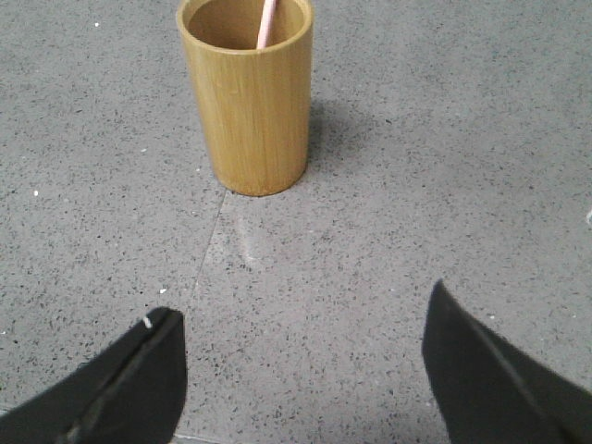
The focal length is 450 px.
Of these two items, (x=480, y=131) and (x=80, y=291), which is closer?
(x=80, y=291)

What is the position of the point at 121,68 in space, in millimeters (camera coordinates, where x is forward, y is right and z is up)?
(448, -167, 139)

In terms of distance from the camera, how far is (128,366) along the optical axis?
0.085 m

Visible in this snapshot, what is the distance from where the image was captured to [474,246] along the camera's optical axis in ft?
1.081

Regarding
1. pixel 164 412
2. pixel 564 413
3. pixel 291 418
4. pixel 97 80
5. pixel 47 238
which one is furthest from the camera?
pixel 97 80

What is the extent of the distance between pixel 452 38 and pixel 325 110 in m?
0.171

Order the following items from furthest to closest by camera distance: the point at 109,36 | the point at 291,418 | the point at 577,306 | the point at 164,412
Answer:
the point at 109,36
the point at 577,306
the point at 291,418
the point at 164,412

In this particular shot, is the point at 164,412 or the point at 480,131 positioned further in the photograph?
the point at 480,131

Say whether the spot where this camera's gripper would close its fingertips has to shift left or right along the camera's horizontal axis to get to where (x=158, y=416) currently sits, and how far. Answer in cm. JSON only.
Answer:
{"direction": "left", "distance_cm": 3.1}

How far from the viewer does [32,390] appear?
277 mm

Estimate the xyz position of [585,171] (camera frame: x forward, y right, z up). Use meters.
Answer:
(0.369, 0.234, 0.032)

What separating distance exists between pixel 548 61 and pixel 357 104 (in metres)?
0.200

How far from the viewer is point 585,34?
18.65 inches

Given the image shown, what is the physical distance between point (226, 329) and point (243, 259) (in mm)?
52

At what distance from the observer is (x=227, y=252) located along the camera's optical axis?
32.9 cm

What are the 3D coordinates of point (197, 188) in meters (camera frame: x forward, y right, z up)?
(0.362, -0.076, 0.018)

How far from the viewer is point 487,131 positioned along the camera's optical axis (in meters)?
0.395

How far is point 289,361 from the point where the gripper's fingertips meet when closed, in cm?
17.9

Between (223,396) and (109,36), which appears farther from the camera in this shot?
(109,36)

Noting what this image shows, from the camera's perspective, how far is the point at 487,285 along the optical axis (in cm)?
31.2

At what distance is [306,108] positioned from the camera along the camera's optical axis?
318 mm

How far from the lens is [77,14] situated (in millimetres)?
501

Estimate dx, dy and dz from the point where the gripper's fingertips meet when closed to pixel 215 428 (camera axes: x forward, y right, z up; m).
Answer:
(0.147, -0.048, -0.093)

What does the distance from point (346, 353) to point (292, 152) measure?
0.144 m

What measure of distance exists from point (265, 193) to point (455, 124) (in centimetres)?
18.1

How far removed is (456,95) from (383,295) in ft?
0.714

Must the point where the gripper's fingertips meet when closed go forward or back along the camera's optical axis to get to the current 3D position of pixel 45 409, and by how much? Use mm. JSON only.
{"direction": "back", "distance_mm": 45}
